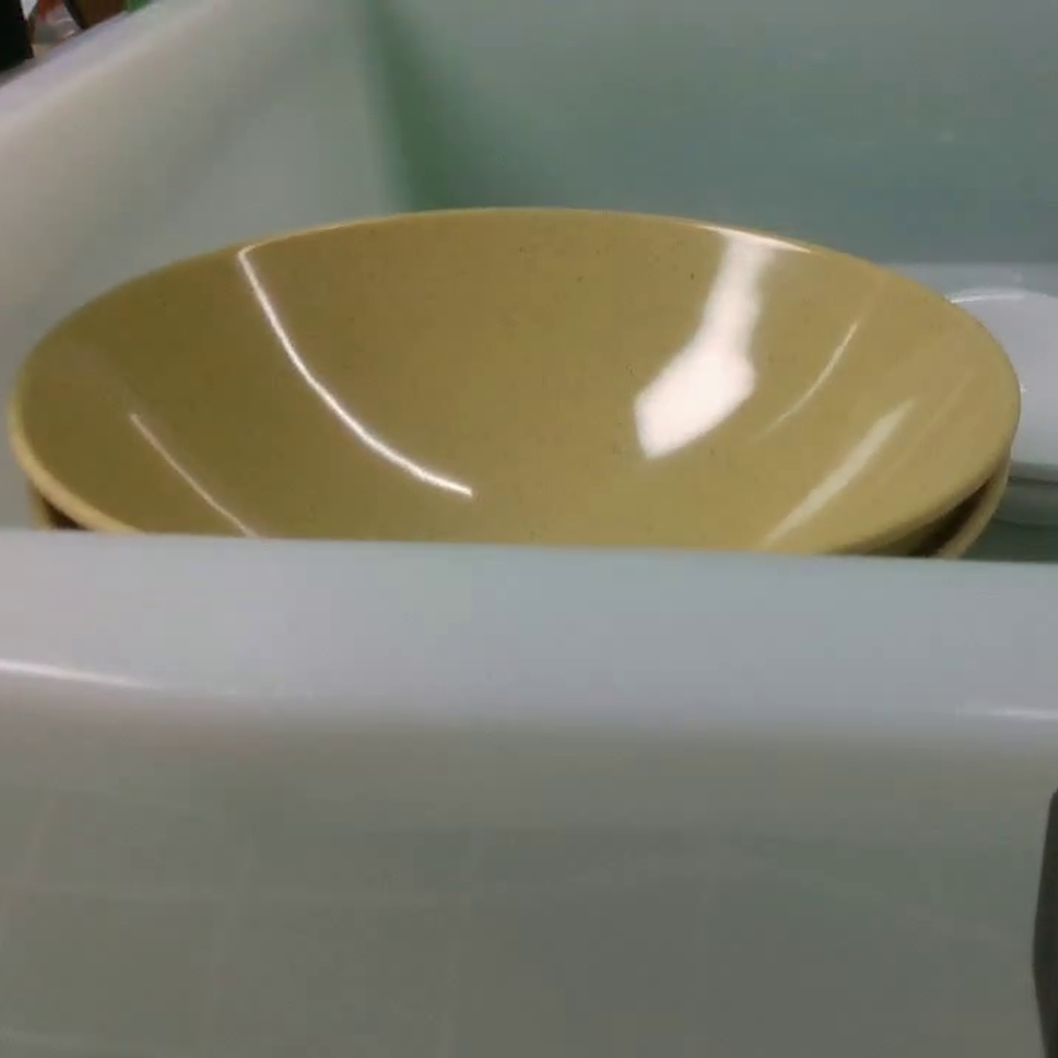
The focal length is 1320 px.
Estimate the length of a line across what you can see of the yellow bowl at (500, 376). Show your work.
Real size ≈ 22.1 cm
Edge pixels: (27, 361), (1017, 391)
Size in pixels = √((1017 - 27)² + (391 - 361)²) = 990 px
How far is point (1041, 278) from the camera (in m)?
0.620
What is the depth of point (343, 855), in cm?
16.5
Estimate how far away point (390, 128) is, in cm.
60.7
